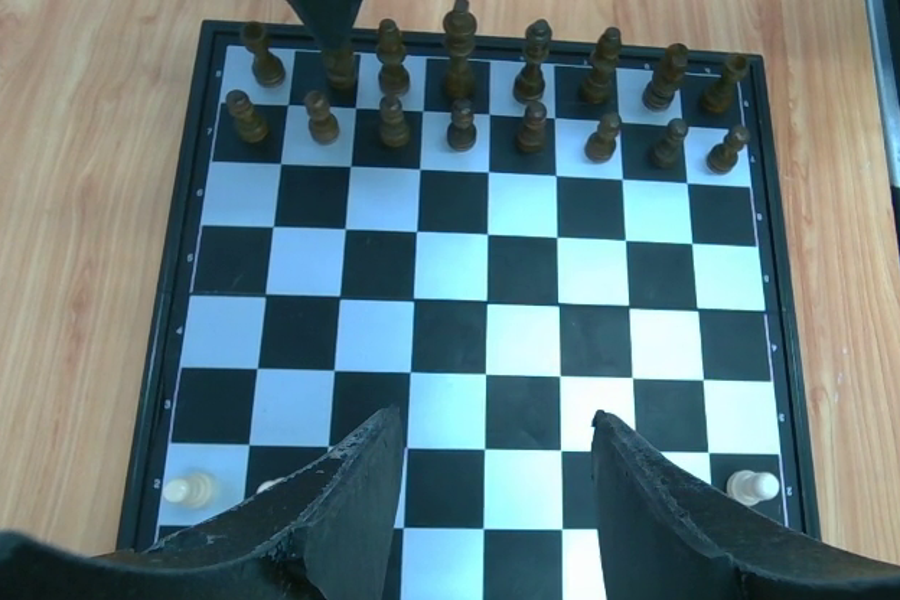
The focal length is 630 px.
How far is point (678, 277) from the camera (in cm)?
31.9
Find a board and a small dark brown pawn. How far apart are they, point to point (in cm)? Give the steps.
Board: pixel (502, 289), depth ≈ 31.0 cm
Small dark brown pawn: pixel (251, 129), depth ≈ 31.5 cm
Difference across the image ≈ 15.2 cm
Depth difference = 31.5 - 31.0 = 0.5 cm
Distance = √(difference across the image² + depth difference²) = √(15.2² + 0.5²) = 15.2 cm
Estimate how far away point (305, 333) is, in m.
0.297
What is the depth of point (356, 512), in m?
0.098
